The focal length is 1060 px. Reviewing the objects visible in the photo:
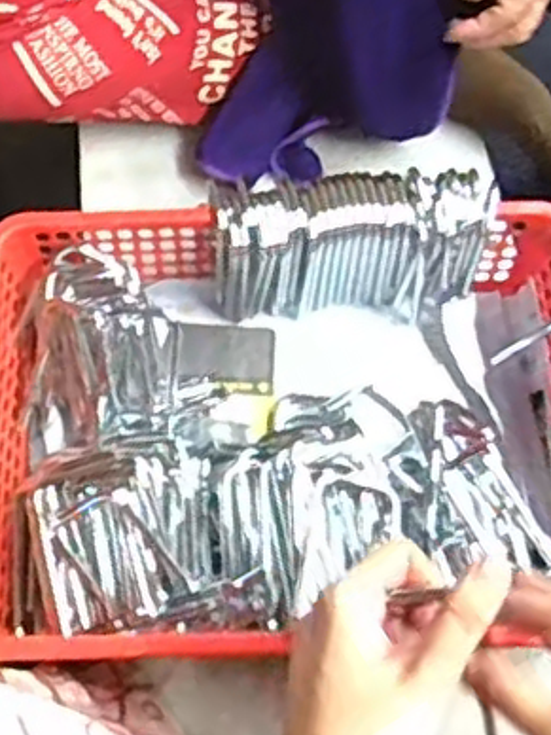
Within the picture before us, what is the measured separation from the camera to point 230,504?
601mm

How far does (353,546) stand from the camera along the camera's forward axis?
23.51 inches

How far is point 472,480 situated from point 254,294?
6.93 inches

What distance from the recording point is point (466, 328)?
2.290 ft

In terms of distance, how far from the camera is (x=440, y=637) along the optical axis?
0.43 m

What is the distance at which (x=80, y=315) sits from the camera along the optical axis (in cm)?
63.4

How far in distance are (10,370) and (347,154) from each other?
0.975ft

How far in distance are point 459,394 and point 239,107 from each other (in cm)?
24.9

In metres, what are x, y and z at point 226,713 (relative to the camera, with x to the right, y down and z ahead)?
(-0.028, 0.190, 0.616)

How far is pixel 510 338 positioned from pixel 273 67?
24.5cm

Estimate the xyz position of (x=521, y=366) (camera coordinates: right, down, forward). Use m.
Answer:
(0.159, -0.002, 0.700)

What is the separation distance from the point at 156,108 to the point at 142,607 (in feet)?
1.14

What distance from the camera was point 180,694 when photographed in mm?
619

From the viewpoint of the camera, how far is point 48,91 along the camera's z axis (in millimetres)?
674

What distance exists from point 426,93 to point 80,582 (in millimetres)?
399

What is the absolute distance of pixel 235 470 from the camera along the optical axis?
599 mm

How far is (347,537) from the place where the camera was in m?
0.60

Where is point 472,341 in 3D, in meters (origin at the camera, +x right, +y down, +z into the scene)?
(0.127, -0.018, 0.697)
